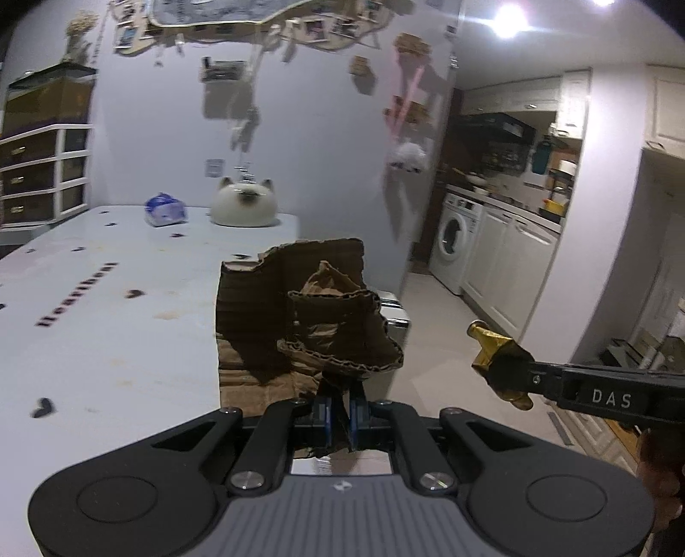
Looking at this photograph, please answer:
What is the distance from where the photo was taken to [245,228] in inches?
28.99

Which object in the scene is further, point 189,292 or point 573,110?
point 573,110

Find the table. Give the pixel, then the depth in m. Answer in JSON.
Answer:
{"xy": [107, 342], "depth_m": 0.283}

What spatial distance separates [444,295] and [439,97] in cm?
198.3

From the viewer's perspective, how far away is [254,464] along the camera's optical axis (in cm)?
6.5

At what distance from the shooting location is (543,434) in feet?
4.20

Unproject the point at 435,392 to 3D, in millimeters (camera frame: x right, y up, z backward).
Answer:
(457, -391, -1489)

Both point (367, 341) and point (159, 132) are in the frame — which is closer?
point (367, 341)

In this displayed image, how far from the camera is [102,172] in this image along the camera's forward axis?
75.6cm

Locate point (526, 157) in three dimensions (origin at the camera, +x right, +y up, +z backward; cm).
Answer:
(164.4, 138.9, -226.2)

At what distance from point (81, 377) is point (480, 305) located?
97.13 inches

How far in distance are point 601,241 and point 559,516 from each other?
1.76 metres

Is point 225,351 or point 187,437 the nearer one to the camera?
point 187,437

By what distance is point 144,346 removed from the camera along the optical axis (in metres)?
0.29

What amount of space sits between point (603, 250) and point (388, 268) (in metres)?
1.17

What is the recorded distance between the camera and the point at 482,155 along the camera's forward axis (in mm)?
2842

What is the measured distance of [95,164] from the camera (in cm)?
73.5

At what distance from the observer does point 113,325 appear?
312mm
